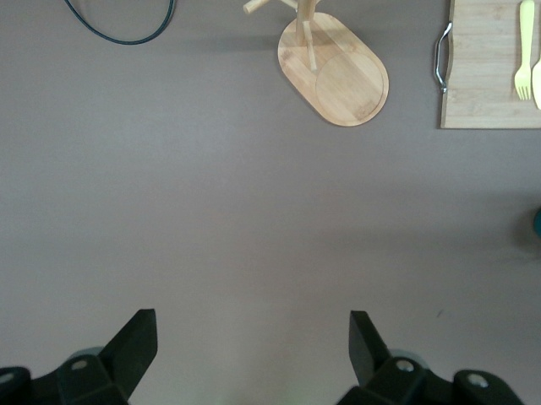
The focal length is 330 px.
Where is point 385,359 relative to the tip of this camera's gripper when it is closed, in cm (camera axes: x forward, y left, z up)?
(-4.9, -5.0, 0.8)

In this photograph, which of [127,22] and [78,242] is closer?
[127,22]

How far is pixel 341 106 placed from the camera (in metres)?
0.58

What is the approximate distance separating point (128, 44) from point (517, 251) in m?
0.83

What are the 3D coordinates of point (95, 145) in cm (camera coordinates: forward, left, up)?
(62.3, 33.9, 11.6)

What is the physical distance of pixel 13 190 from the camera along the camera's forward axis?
0.64m

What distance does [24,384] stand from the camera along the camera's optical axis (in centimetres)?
9.7

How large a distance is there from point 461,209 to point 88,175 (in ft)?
2.35

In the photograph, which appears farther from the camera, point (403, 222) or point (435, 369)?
point (435, 369)

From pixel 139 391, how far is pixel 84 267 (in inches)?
11.57

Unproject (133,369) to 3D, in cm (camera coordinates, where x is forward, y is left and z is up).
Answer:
(12.8, 5.5, -6.4)

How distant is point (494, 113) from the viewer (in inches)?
22.40

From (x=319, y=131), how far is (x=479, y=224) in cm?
35.1

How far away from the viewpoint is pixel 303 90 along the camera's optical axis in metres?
0.58

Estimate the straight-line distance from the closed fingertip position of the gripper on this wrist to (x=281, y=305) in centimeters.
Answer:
50.9

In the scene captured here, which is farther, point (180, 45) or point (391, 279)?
point (391, 279)

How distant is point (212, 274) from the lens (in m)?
0.65

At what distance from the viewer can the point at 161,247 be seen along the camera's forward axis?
0.65 m

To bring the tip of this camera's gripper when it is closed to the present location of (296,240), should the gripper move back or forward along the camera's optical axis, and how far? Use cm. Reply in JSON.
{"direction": "forward", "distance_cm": 46.9}

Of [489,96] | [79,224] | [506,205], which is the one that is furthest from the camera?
[79,224]

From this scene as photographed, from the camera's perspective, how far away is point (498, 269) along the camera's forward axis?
0.62 metres

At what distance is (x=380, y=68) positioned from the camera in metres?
0.57

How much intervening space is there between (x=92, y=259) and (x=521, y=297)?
2.792ft

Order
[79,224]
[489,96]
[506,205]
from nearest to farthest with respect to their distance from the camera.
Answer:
[489,96]
[506,205]
[79,224]

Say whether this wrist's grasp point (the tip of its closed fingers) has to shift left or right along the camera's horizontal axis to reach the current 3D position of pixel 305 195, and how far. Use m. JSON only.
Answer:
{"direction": "right", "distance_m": 0.071}

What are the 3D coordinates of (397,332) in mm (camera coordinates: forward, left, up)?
(652, -249, -254)

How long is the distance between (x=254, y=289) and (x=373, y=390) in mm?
579
